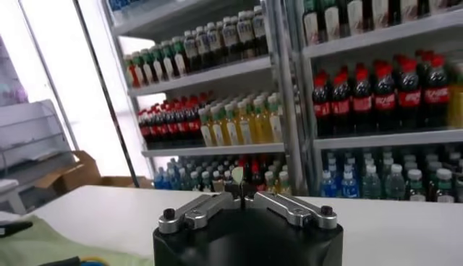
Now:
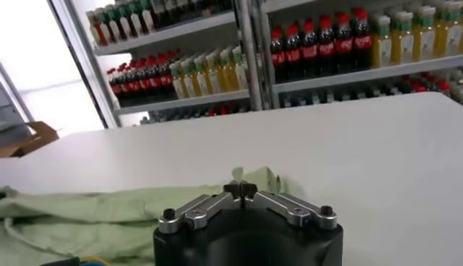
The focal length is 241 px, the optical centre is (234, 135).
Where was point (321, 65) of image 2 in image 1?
[377, 120]
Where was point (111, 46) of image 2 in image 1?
[144, 88]
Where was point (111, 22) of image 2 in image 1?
[145, 65]
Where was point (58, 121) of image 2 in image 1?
[97, 152]
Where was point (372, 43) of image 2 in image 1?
[451, 97]
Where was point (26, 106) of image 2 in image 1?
[74, 135]
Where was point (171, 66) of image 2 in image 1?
[200, 111]
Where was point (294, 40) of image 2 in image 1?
[342, 88]
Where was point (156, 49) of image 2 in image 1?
[189, 92]
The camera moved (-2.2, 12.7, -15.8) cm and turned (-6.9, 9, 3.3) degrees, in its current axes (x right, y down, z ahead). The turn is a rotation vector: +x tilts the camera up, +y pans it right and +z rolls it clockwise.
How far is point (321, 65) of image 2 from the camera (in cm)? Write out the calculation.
Same point in image 1: (377, 120)
Lens distortion: small
Corrected for the turn = (377, 120) rotated by (6.9, -9, -3.3) degrees = (330, 86)
Shift in y = 86 − 65 = 21 px
Pixels from centre = 86 − 135 = -49 px
Depth = (focal length × move down − pixels from centre × move ahead) ÷ shift = (241 × 12.7 − (-49) × (-15.8)) ÷ 21 = (3060.7 − 774.2) ÷ 21 = 2286.5 ÷ 21 = 108.9 cm
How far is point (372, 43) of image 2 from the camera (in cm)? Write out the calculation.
Same point in image 1: (451, 97)
Lens distortion: small
Corrected for the turn = (451, 97) rotated by (6.9, -9, -3.3) degrees = (392, 62)
Shift in x = 392 − 372 = 20 px
Pixels from centre = 392 − 234 = 158 px
Depth = (focal length × move right − pixels from centre × move ahead) ÷ shift = (241 × (-2.2) − 158 × (-15.8)) ÷ 20 = (-530.2 − (-2496.4)) ÷ 20 = 1966.2 ÷ 20 = 98.3 cm
